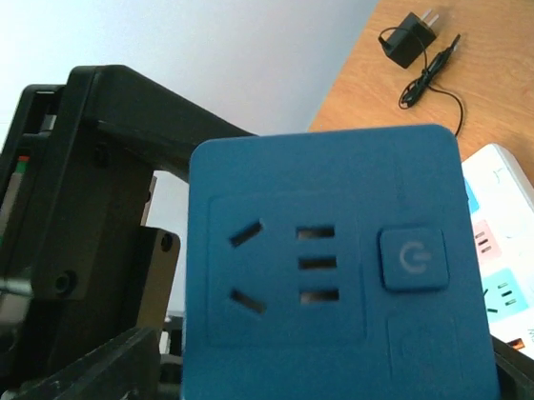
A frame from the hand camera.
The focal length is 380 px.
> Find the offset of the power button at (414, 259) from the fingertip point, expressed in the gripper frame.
right: 0.021 metres, up: 0.033 metres and back: 0.011 metres
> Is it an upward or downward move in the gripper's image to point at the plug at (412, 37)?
up
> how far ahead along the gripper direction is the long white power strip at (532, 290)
0.126 metres
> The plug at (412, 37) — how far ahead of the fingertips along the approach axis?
0.389 metres
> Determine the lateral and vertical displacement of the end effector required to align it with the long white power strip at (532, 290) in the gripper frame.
right: 0.148 metres and down: 0.078 metres
